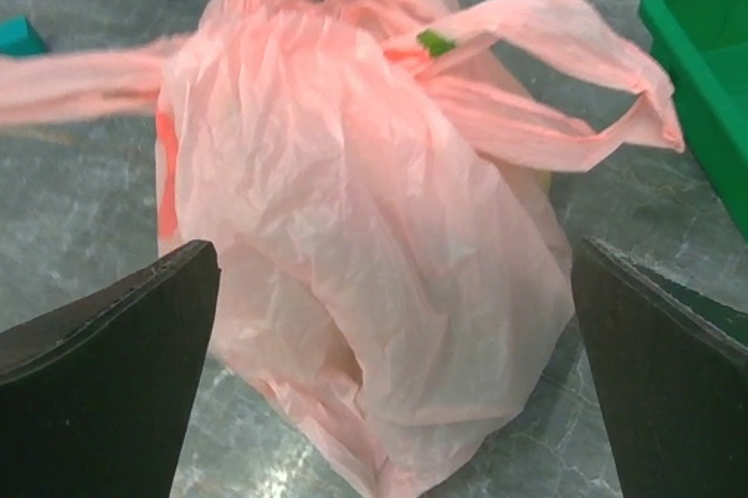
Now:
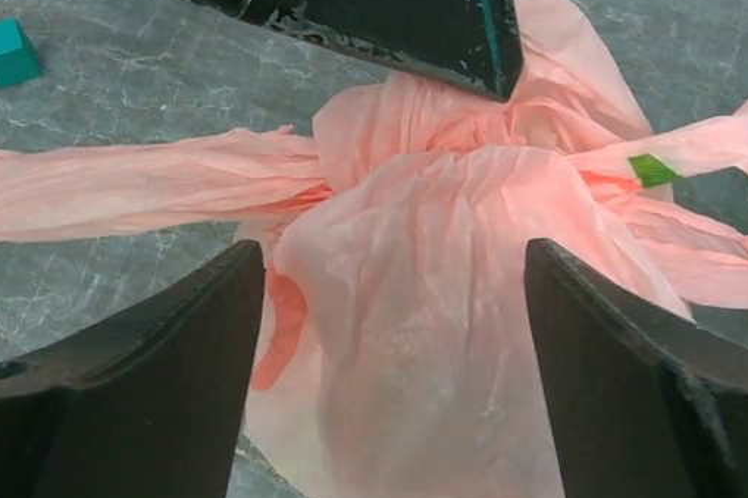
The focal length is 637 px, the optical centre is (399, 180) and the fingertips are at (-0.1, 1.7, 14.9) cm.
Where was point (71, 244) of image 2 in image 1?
[58, 178]
